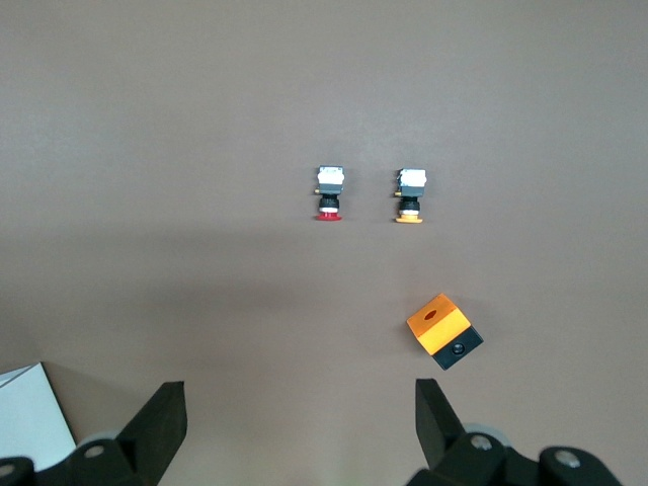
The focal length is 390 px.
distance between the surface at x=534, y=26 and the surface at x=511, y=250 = 0.319 m
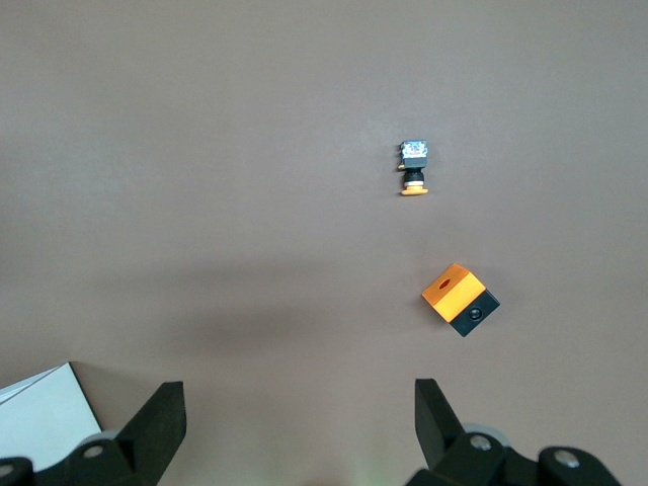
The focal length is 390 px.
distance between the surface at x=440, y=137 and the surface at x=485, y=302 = 0.249 m
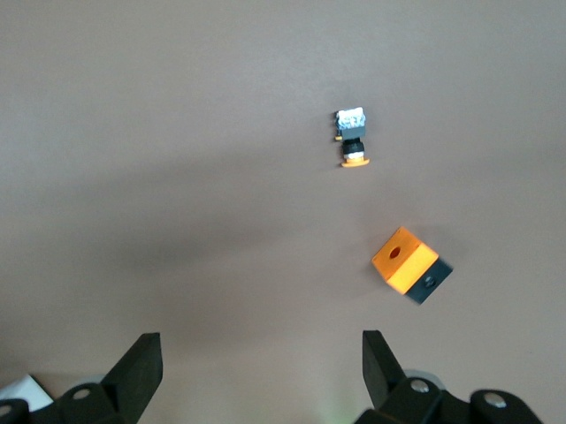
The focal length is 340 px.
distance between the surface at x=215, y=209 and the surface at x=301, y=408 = 0.397 m
